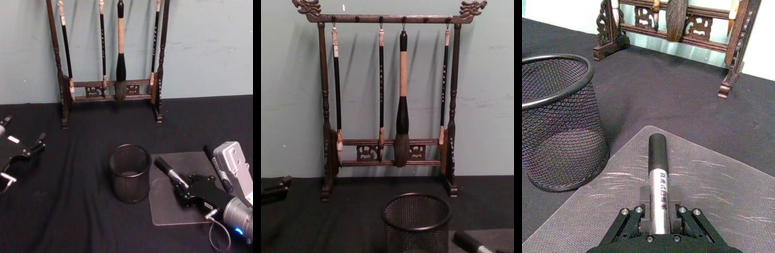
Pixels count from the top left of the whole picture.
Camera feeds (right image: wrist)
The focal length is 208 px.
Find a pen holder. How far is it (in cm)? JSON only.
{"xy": [540, 124], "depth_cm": 14.0}
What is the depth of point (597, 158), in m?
0.195
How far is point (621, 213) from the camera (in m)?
0.132
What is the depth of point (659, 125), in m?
0.260
